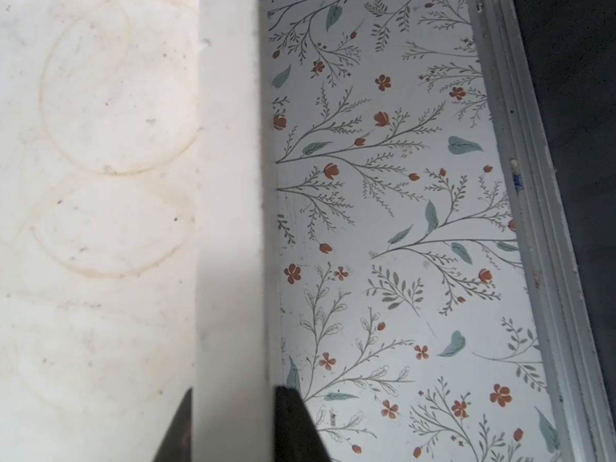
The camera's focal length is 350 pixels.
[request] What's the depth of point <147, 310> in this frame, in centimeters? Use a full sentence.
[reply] From the lens, point <147, 310> is about 10.0 cm away.
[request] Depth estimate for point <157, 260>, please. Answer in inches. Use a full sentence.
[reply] Point <157, 260> lies at roughly 4.0 in from the camera.
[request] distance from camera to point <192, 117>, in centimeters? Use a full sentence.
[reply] The range from the camera to point <192, 117> is 10.7 cm.
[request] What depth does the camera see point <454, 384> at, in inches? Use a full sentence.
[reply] Point <454, 384> appears at a camera distance of 13.5 in.
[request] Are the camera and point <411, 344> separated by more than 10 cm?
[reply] Yes
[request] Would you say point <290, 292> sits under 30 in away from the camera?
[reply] Yes
